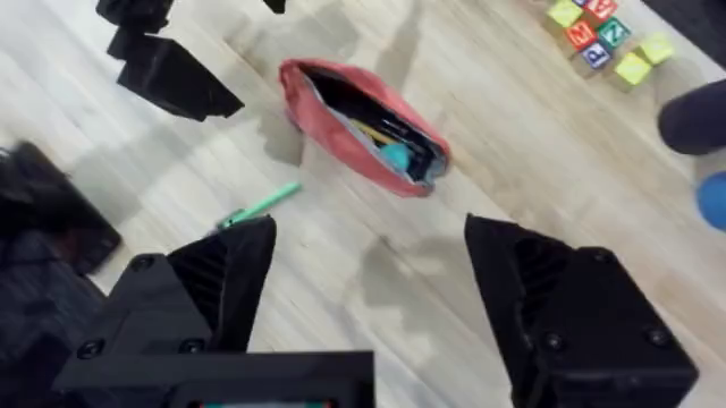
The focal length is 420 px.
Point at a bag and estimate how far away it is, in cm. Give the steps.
Pixel: (342, 95)
Edges: (286, 61), (434, 179)
Apparent span = sqrt((434 - 286)^2 + (179 - 61)^2) = 189 px
Actual span: about 21.6 cm
Distance = focal length * actual span / apparent span = 420 * 21.6 / 189 = 48.0 cm
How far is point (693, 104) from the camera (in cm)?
45.7
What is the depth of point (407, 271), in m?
0.529
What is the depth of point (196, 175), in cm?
55.9
